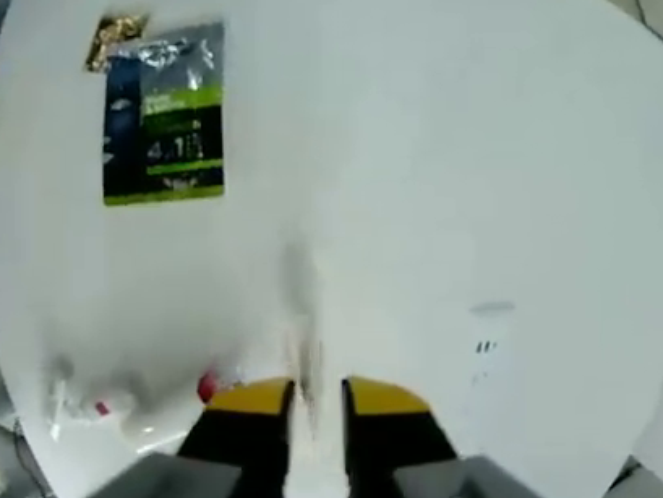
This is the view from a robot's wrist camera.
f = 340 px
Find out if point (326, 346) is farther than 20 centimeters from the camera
yes

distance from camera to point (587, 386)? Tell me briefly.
The camera sees point (587, 386) at a depth of 37.0 centimeters.

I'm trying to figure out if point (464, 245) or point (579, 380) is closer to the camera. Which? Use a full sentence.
Between point (464, 245) and point (579, 380), the one closer to the camera is point (464, 245).

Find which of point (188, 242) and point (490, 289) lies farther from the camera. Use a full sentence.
From the camera's viewpoint, the farther of point (188, 242) and point (490, 289) is point (490, 289).

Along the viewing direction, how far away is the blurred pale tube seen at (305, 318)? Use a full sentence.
The blurred pale tube seen at (305, 318) sits 29.4 centimeters from the camera.

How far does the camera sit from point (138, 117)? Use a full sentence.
Seen from the camera, point (138, 117) lies at a depth of 24.4 centimeters.

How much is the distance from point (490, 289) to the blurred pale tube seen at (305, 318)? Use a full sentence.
Measured in 3D, the distance from point (490, 289) to the blurred pale tube seen at (305, 318) is 18.4 centimeters.

